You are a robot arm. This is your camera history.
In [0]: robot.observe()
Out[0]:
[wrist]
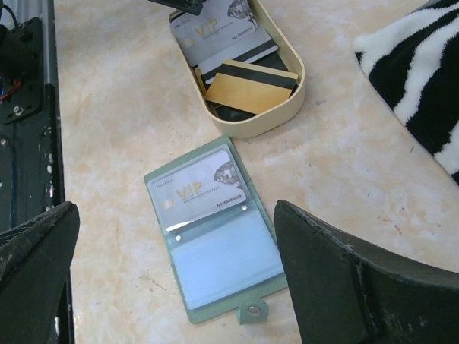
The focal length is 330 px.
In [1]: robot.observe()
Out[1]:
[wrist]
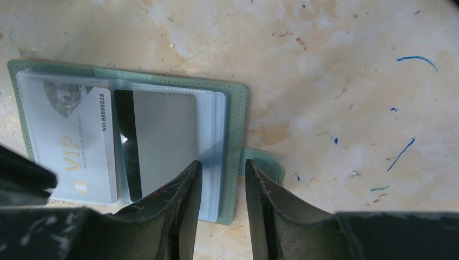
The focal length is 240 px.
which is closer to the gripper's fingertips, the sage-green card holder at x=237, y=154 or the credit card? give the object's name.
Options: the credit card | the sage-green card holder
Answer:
the sage-green card holder
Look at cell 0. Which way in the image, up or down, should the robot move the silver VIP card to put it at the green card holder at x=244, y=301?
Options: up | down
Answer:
down
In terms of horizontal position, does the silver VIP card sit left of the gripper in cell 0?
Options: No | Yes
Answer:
No
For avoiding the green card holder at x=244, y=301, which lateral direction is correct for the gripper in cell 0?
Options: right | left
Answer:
left
